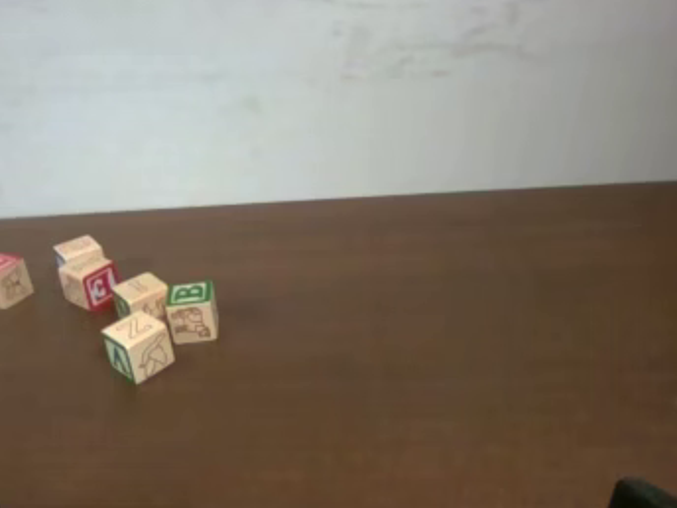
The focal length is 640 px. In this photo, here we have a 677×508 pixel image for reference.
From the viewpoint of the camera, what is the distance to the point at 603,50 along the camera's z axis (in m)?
0.56

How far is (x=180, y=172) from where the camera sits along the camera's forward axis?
61.8 centimetres

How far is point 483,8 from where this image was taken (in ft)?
1.80

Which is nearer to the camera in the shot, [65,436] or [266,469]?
[266,469]

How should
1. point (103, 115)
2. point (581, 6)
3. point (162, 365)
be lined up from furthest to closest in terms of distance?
1. point (103, 115)
2. point (581, 6)
3. point (162, 365)

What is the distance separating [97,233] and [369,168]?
0.27 metres

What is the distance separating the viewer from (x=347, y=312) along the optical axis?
0.45m

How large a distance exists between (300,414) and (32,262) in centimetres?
32.1

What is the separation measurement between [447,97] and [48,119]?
0.37 metres

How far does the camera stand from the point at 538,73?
57.5 cm

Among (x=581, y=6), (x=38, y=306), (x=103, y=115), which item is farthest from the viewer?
(x=103, y=115)

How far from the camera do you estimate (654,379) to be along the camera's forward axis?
373mm

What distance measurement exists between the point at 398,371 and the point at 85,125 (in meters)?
0.39

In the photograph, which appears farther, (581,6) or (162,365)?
(581,6)

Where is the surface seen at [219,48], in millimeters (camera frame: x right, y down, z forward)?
(-106, -181, 562)

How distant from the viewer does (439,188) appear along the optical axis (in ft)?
2.06

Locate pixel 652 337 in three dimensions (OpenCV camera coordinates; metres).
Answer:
(0.194, 0.052, 0.407)

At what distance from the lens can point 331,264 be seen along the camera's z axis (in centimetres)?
51.2

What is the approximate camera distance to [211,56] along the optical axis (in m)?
0.56

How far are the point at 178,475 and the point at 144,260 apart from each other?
256 millimetres

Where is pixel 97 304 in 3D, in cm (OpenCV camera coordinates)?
(-18.3, 3.8, 47.0)

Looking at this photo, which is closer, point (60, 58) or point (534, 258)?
point (534, 258)

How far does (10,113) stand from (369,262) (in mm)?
371
